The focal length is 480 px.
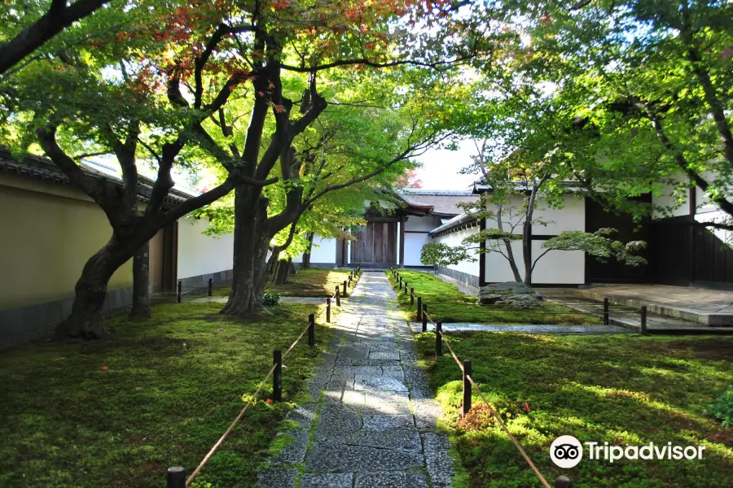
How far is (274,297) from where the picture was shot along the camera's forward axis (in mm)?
14297

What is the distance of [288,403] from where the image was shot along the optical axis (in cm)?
570

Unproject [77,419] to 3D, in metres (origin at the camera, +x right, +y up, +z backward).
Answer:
(-2.97, -1.80, -4.92)

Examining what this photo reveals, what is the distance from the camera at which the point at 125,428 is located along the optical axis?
4719 mm

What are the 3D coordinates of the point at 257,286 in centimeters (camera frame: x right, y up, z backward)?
(-292, -115, -1286)

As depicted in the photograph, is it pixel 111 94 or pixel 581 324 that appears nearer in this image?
pixel 111 94

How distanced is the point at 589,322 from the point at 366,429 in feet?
28.2

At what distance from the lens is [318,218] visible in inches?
709

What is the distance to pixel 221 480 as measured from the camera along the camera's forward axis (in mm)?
3760

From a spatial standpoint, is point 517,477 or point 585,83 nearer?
point 517,477

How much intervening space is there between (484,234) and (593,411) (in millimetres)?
10552

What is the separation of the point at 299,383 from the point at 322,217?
39.6 feet

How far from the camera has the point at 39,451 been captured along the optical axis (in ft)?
13.5

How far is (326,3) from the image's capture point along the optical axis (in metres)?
6.95

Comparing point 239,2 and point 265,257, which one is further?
point 265,257

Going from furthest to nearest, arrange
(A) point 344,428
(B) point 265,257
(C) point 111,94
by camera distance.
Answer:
(B) point 265,257 → (C) point 111,94 → (A) point 344,428

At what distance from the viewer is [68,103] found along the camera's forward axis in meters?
6.04

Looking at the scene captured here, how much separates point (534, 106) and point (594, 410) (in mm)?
6680

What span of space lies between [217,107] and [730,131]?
8.40 metres

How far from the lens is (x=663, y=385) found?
6.19m

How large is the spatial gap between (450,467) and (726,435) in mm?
2728

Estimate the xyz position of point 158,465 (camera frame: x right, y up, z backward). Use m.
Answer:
(-1.71, -1.83, -3.94)

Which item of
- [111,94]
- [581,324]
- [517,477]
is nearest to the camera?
[517,477]
